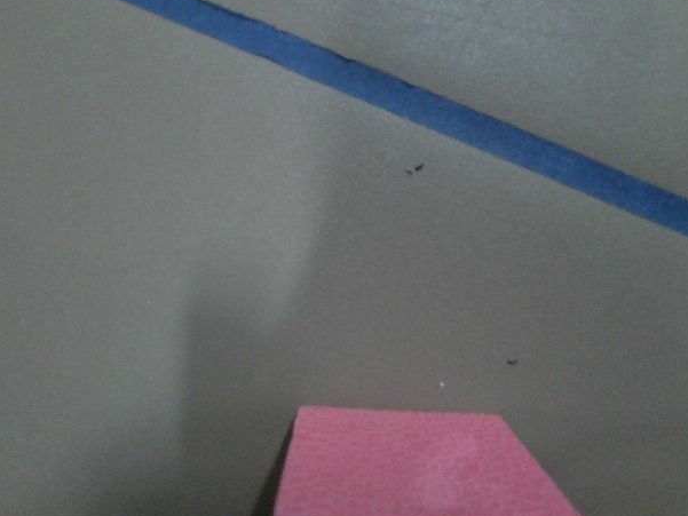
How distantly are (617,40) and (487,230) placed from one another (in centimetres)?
6.7

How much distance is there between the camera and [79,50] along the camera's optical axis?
0.155 metres

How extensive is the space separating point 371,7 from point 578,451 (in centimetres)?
14.7

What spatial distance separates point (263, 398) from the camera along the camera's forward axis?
0.160 metres

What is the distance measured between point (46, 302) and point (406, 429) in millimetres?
112

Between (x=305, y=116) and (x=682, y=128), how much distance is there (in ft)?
0.367

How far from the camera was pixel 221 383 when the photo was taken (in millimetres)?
160

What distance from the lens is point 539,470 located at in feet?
0.409

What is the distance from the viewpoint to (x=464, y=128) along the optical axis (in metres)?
0.156

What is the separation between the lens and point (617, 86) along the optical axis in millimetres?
155

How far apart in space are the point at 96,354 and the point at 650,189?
17.3cm

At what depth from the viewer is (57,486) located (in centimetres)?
16.2

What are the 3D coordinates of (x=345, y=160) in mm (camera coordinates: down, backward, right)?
(-29, -156, 0)

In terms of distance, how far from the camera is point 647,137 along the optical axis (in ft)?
0.510

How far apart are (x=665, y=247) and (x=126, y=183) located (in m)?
0.161

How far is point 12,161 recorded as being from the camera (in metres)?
0.157

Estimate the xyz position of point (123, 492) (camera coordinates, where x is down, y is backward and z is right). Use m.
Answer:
(0.072, -0.162, -0.067)

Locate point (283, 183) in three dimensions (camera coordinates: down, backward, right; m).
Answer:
(-0.022, -0.157, -0.018)
